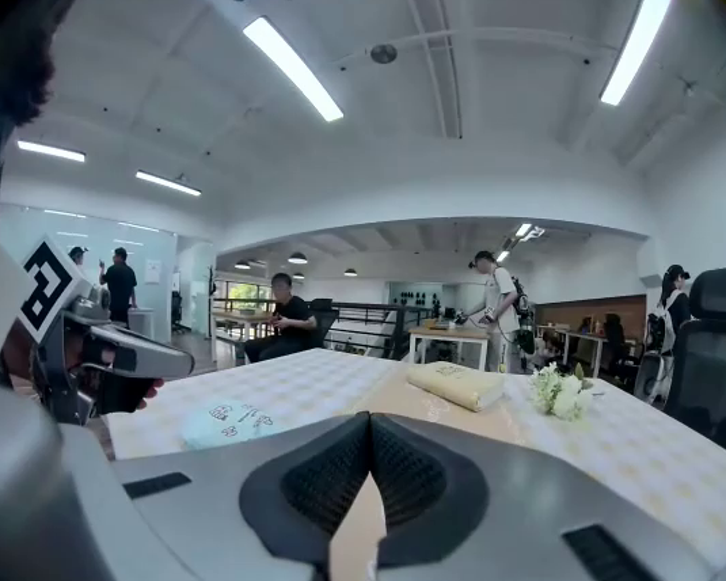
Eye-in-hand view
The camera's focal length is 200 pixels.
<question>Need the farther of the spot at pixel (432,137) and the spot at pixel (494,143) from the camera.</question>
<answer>spot at pixel (432,137)</answer>
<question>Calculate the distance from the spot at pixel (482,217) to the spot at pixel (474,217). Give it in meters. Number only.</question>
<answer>0.10</answer>
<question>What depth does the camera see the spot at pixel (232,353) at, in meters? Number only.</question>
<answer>3.40</answer>
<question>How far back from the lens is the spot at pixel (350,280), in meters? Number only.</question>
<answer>5.50</answer>
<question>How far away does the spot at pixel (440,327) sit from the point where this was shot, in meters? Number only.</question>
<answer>2.37</answer>
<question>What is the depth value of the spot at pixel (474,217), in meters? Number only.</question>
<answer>2.42</answer>
